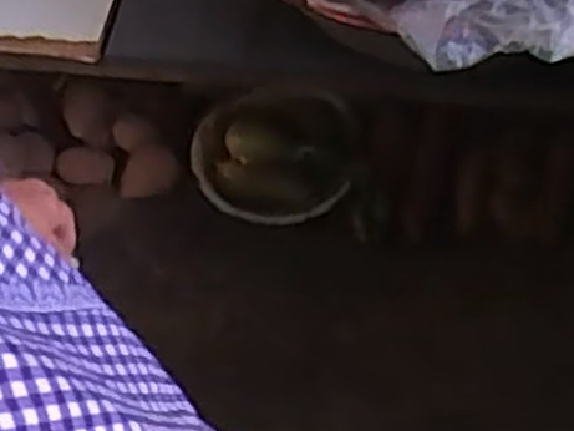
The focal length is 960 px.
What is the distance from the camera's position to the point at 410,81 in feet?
3.454

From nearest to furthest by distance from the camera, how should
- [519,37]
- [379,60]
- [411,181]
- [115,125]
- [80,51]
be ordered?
[519,37], [379,60], [80,51], [411,181], [115,125]

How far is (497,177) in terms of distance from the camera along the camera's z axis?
4.828ft

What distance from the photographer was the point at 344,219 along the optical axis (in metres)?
1.468

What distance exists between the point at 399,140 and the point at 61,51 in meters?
0.511

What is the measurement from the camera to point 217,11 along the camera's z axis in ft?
3.464

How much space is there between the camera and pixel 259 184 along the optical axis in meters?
1.529

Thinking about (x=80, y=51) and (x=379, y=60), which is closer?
(x=379, y=60)

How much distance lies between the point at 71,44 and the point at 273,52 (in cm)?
23.8

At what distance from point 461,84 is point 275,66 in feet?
0.674

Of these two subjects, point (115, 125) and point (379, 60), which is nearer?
point (379, 60)

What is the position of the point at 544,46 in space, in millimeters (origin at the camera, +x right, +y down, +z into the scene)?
(224, -147, 818)

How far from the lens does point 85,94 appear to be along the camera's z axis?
1688 millimetres

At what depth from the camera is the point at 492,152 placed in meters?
1.421

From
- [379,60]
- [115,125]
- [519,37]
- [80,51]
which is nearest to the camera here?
[519,37]

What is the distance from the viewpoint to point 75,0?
118.6 centimetres

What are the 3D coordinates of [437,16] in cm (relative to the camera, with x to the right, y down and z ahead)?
(13.2, -17.5, 83.7)

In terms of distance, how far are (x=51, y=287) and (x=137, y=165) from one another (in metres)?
1.377

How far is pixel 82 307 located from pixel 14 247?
0.027 meters

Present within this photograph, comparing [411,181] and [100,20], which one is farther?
[411,181]

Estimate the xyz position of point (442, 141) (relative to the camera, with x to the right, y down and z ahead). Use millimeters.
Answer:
(229, -110, 1397)

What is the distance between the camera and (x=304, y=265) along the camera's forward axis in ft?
5.092

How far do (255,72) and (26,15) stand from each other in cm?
29.1
